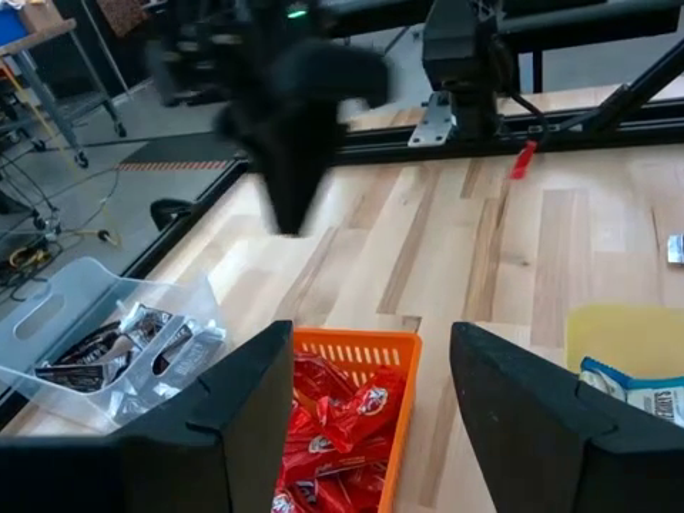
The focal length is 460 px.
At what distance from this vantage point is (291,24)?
0.282m

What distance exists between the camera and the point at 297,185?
11.52 inches

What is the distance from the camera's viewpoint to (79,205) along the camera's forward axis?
3.366m

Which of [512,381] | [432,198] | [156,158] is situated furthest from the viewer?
[156,158]

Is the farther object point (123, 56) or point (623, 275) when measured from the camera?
point (123, 56)

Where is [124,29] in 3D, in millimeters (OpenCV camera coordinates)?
(-2466, -2575, 5159)

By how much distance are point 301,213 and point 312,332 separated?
0.297 feet

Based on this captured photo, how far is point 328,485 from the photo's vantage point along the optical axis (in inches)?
10.38

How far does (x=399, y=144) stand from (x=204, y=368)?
1.312ft

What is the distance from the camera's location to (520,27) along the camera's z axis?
0.793 meters

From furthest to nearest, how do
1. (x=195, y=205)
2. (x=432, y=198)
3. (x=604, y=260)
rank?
(x=195, y=205) → (x=432, y=198) → (x=604, y=260)

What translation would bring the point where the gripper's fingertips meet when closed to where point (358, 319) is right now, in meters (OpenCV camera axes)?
(0.007, 0.038, 0.311)

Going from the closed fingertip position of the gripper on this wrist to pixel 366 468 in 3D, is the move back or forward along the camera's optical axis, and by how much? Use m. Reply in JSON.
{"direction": "forward", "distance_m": 0.165}

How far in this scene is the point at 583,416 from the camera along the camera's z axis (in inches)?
2.52

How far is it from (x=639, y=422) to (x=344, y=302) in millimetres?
383

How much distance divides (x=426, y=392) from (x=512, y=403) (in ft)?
0.910

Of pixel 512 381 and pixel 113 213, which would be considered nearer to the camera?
pixel 512 381

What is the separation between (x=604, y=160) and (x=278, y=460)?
547mm

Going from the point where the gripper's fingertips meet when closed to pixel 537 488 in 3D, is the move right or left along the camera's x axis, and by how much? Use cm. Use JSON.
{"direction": "right", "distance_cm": 2.2}

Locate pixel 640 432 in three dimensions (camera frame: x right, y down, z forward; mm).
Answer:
(39, 23, 60)

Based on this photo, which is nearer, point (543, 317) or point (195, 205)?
point (543, 317)

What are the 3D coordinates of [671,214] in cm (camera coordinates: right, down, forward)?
(30.0, -3.8, 42.4)

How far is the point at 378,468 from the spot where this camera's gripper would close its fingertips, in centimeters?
19.8

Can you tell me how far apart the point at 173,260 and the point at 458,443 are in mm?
427

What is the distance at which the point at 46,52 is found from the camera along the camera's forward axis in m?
4.046

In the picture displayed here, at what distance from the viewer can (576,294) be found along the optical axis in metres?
0.379

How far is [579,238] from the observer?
16.92 inches
